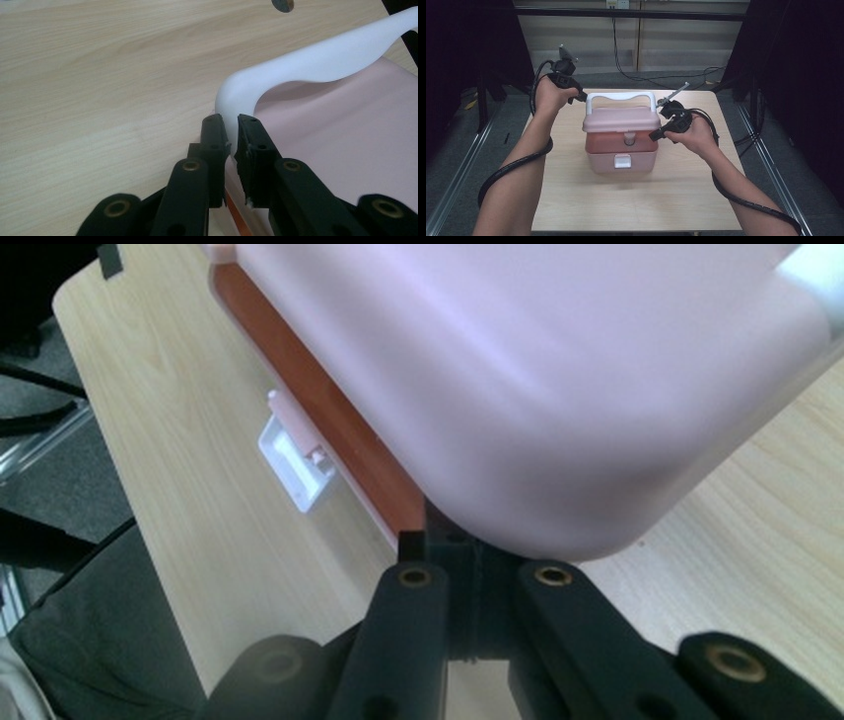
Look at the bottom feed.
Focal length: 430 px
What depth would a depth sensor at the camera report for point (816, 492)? It's about 9.4 inches away.
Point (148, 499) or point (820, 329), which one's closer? Point (820, 329).
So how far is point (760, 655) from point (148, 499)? Roughly 14.9 inches.
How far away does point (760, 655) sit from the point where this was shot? Around 2.3 inches.
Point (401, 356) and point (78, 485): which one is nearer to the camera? Looks like point (401, 356).
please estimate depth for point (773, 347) Approximately 3.0 inches.
